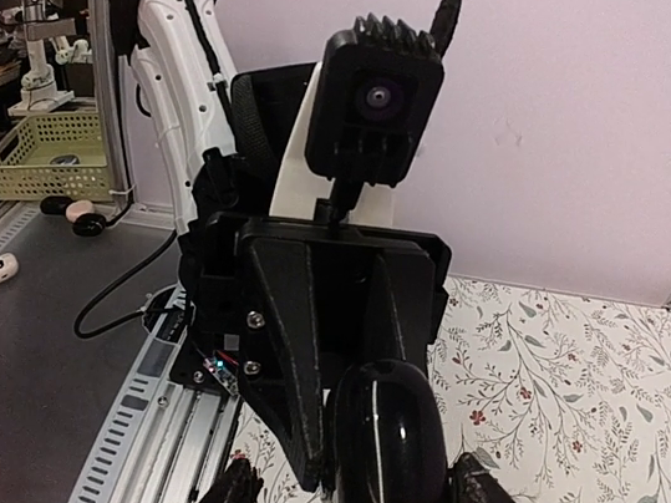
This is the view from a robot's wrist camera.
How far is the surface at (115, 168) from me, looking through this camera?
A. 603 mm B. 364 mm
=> A.
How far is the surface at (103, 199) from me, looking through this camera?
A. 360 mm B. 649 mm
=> B.
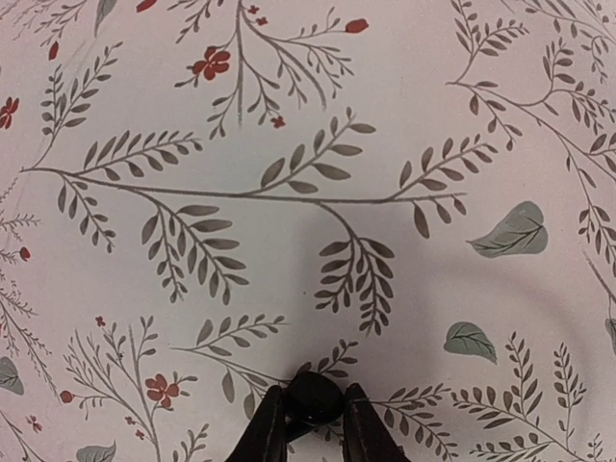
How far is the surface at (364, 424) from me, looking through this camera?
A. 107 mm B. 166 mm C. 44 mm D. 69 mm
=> D.
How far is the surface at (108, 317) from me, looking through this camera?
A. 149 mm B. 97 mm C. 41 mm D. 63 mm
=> B.
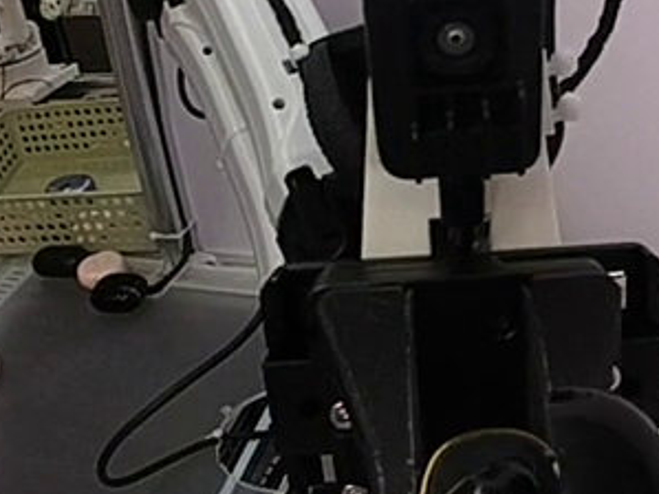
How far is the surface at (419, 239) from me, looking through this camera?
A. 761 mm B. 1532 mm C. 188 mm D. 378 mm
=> C.
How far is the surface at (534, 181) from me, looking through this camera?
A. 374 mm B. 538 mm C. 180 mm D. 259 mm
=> C.
